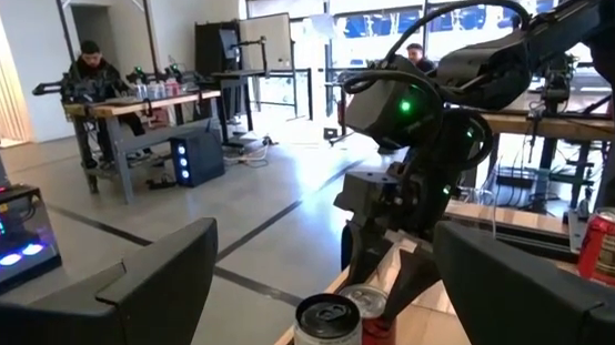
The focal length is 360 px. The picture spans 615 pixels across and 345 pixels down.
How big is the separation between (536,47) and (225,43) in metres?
4.122

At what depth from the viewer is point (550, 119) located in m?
1.640

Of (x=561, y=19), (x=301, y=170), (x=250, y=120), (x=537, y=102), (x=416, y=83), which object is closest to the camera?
(x=416, y=83)

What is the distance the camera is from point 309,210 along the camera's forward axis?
282.5 cm

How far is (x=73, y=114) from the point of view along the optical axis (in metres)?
3.005

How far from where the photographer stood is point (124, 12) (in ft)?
15.272

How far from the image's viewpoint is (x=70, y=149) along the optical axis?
4754 millimetres

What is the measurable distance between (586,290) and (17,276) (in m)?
2.628

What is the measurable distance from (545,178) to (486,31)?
6.567ft

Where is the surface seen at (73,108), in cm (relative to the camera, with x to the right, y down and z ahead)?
(-200.0, -55.1, 298.9)

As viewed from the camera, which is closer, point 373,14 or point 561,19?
point 561,19

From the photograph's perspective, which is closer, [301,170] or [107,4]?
[301,170]

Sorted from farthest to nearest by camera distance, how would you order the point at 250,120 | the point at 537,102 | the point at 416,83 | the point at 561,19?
the point at 250,120, the point at 537,102, the point at 561,19, the point at 416,83

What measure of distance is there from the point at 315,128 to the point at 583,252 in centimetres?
458.2

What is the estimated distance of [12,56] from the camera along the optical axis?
4340 mm

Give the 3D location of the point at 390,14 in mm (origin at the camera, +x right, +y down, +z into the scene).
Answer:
(984, -1883, 4327)

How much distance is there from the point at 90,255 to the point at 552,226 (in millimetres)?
2489

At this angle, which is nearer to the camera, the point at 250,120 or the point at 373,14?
the point at 373,14

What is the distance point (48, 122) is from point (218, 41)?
2.679 m

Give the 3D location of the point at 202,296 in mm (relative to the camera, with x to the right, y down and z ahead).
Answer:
(-27, 32, 92)

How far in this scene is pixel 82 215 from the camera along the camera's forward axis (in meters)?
2.841

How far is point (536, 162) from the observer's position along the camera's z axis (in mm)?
2876

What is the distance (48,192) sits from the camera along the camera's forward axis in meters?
3.324
